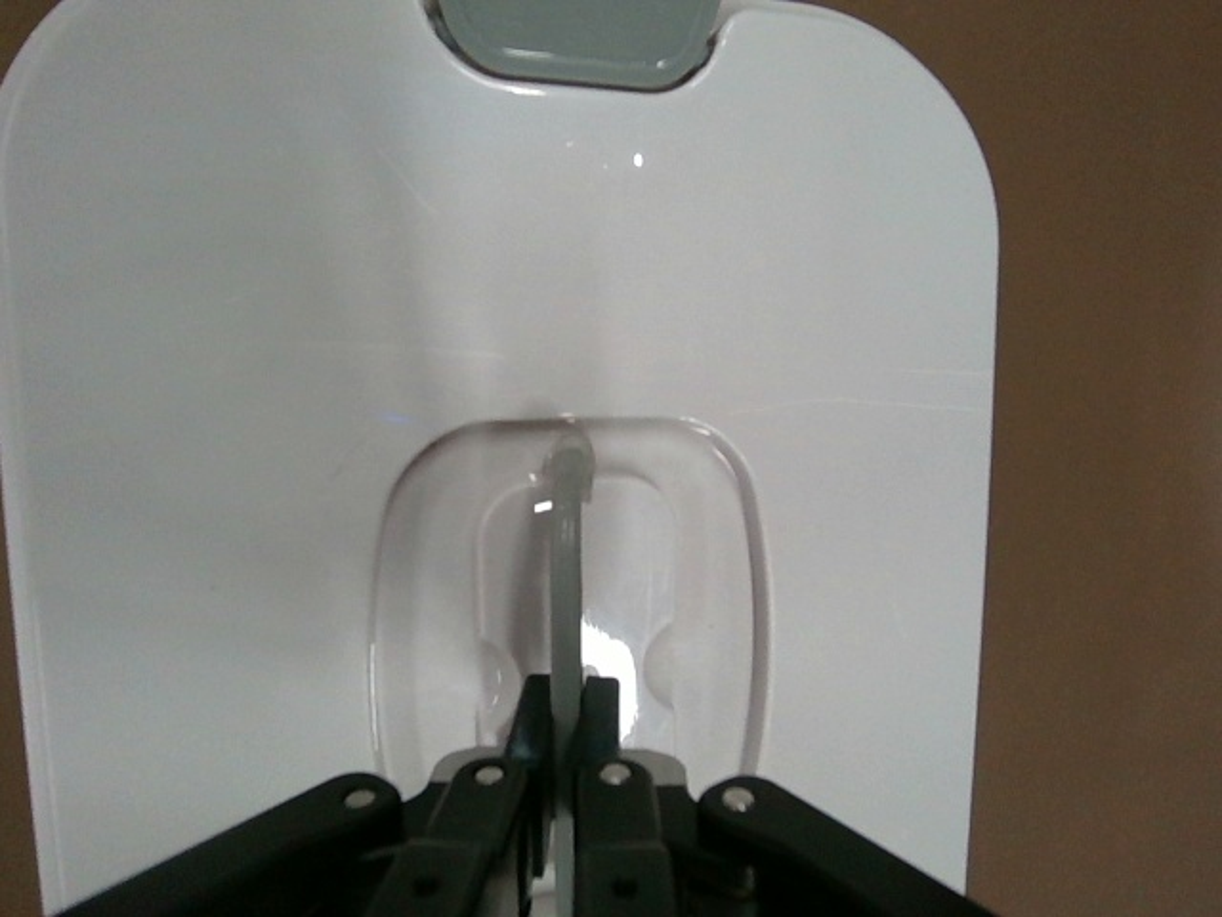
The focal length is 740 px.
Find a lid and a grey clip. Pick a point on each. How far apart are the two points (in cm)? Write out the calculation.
Lid: at (230, 383), depth ≈ 16.1 cm
Grey clip: at (573, 39), depth ≈ 17.2 cm
Difference in the image plane ≈ 11.1 cm
Depth difference = 17.2 − 16.1 = 1.1 cm
Straight-line distance = √(difference in the image plane² + depth difference²) = √(11.1² + 1.1²) = 11.2 cm
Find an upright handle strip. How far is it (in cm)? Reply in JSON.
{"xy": [566, 553], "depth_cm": 16.7}
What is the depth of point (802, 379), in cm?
19.3
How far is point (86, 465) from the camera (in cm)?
15.5
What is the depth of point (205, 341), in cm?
15.9
